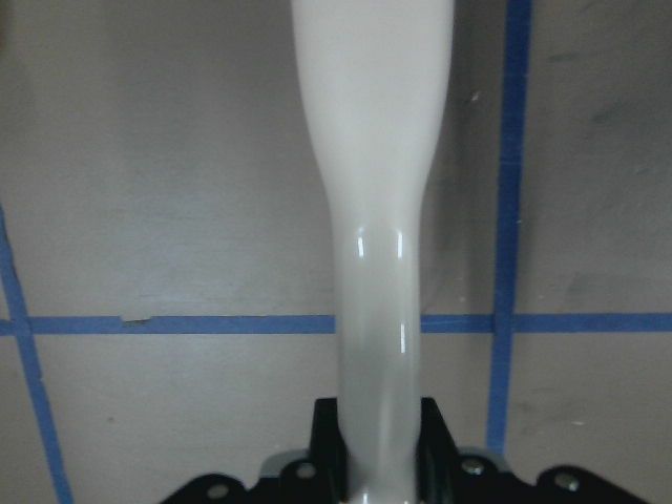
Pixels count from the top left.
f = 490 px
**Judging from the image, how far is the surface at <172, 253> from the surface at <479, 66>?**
Roughly 0.163m

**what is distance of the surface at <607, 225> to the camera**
Roughly 0.220m

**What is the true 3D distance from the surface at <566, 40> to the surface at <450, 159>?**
Roughly 0.065m

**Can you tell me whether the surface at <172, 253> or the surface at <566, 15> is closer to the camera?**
The surface at <566, 15>

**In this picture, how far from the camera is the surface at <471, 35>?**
Roughly 0.200m

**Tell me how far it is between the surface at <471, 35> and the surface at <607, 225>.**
Roughly 0.104m

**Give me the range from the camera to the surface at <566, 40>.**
Roughly 0.198m

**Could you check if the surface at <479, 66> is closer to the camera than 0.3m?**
Yes

